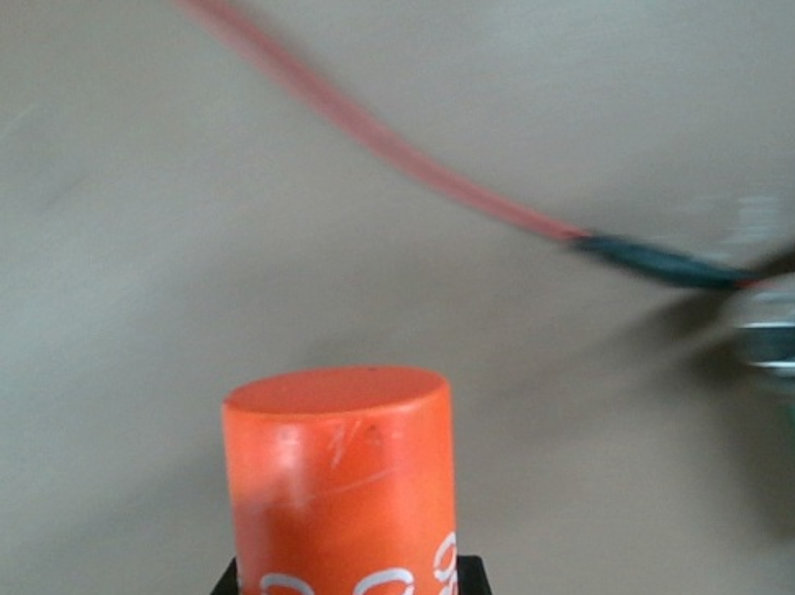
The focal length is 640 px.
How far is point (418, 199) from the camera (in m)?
0.228
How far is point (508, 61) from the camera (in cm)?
21.1
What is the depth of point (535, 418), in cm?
25.1
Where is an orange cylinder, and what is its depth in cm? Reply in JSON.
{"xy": [336, 451], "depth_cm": 10.8}
